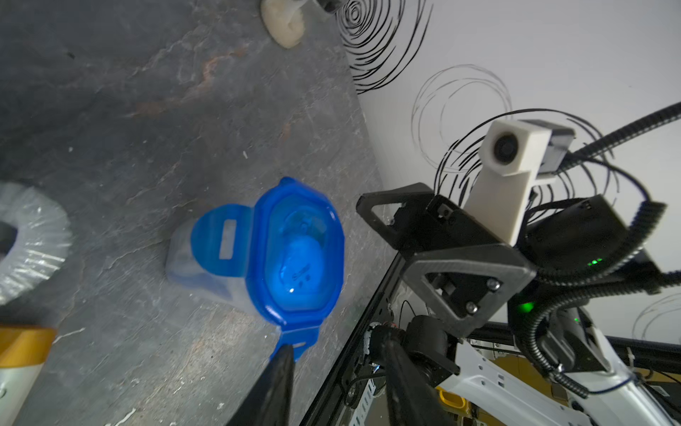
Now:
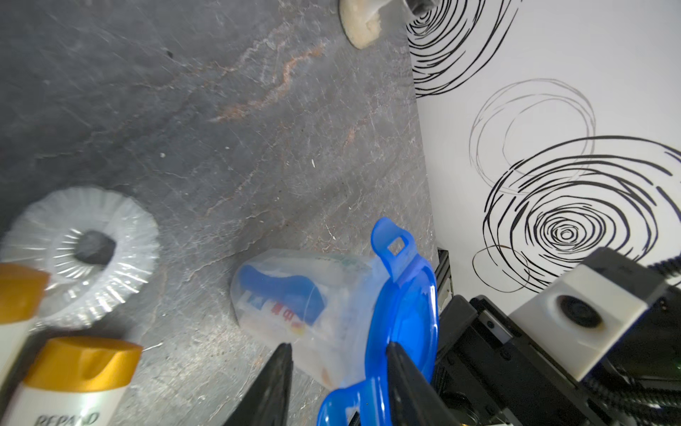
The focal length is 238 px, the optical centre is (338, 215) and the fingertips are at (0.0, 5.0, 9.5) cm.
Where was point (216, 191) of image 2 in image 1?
[136, 182]
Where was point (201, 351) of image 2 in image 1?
[131, 335]
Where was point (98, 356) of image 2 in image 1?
[1, 335]
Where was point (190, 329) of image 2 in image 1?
[116, 315]
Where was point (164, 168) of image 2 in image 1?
[73, 161]
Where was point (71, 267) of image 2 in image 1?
out of view
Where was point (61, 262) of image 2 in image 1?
out of view
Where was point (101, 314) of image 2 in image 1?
[6, 299]
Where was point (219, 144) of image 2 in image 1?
[135, 138]
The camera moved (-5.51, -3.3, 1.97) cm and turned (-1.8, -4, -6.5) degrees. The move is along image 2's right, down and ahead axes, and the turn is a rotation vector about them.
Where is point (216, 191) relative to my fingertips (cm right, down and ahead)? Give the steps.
Match in image 1: (136, 182)
Lens distortion: small
Without the rotation = (136, 182) rotated by (1.8, 4, 6.5) degrees = (167, 156)
Parallax in x = 167 - 216 = -49 px
Pixels from centre = 167 - 338 = -171 px
Depth = (focal length × move right - pixels from centre × move ahead) / parallax = (238 × (-5.51) - (-171) × 1.97) / (-49) = (-1311.38 - (-336.87)) / (-49) = -974.51 / (-49) = 19.9 cm
Right of the camera = (x - centre x) × depth / focal length = (216 - 338) × 19.9 / 238 = -10.2 cm
Down from the camera = (y - centre y) × depth / focal length = (191 - 215) × 19.9 / 238 = -2.0 cm
From the fingertips = (right, down, depth) - fingertips = (-10.2, -2.0, 19.9) - (0.0, 5.0, 9.5) = (-10.2, -7.0, 10.4) cm
If I closed now, would that point be between the fingertips? no
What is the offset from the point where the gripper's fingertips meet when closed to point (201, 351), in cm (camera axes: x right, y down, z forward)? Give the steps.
Match in image 1: (131, 335)
Lens distortion: small
Without the rotation = (131, 335) rotated by (1.8, 4, 6.5) degrees = (150, 298)
Parallax in y = 298 - 351 = -53 px
Pixels from centre = 298 - 215 = 83 px
Depth = (focal length × move down - pixels from centre × move ahead) / parallax = (238 × (-3.3) - 83 × 1.97) / (-53) = (-785.4 - 163.51) / (-53) = -948.91 / (-53) = 17.9 cm
Right of the camera ≈ -10.3 cm
Down from the camera ≈ 9.6 cm
From the fingertips = (right, down, depth) - fingertips = (-10.3, 9.6, 17.9) - (0.0, 5.0, 9.5) = (-10.3, 4.6, 8.4) cm
If I closed now, would that point be between the fingertips? no
